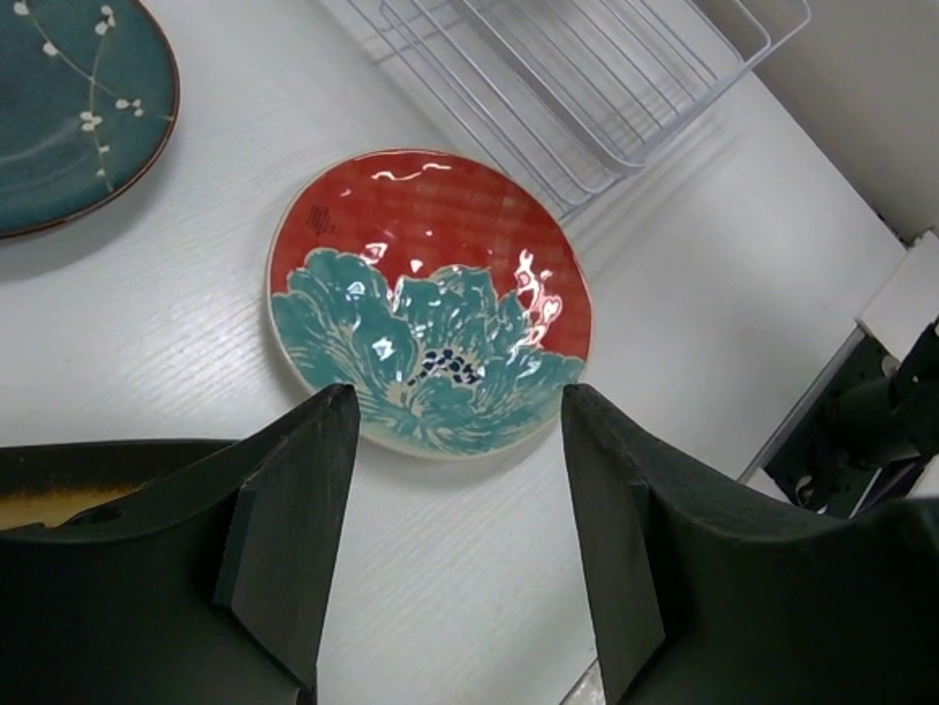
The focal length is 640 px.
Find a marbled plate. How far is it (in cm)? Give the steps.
Location: (429, 284)
Opposite edges: (269, 304), (590, 304)
Size in the image = 590 - 269 = 321 px
Actual size ≈ 21.4 cm
Distance from the camera = focal length · actual size / size in the image = 640 · 21.4 / 321 = 42.7 cm
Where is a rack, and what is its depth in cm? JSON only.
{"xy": [554, 41], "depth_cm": 57.9}
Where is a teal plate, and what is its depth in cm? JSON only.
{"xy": [68, 76], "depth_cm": 38.3}
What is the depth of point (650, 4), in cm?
65.7
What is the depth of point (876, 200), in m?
0.69
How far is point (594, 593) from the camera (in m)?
0.11
